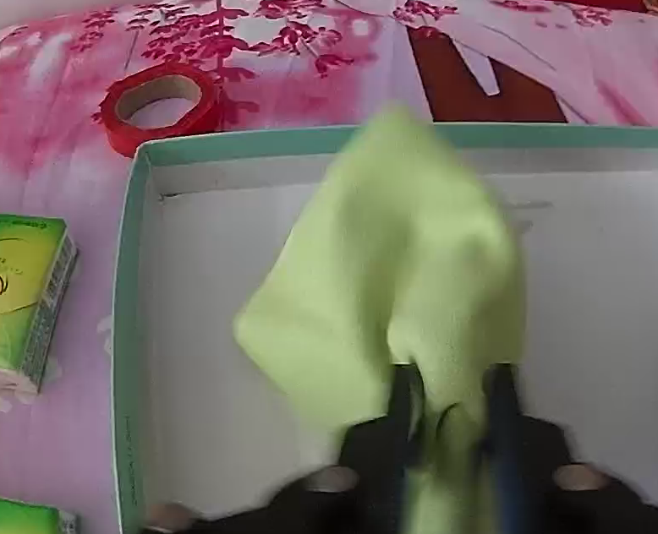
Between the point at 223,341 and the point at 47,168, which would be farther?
the point at 47,168

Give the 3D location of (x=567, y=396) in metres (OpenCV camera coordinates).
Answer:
(0.085, 0.049, 0.173)

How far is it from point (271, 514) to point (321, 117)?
20.3 centimetres

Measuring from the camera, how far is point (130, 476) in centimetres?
13.4

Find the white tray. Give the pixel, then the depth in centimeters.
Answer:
(619, 309), 19.4 centimeters

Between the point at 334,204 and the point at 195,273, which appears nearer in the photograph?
the point at 334,204

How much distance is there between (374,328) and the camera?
0.139 m

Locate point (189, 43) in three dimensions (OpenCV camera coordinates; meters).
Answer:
(-0.084, -0.124, 0.271)

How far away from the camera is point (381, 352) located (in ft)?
0.449

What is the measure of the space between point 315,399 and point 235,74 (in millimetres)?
183

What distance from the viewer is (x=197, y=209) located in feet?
0.688

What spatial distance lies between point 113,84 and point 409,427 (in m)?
0.240

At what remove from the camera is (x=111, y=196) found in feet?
0.707

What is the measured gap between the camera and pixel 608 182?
0.757ft

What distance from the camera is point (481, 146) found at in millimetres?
215

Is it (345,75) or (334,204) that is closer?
(334,204)

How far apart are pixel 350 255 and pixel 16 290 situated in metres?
0.123

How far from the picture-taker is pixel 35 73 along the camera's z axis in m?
0.253
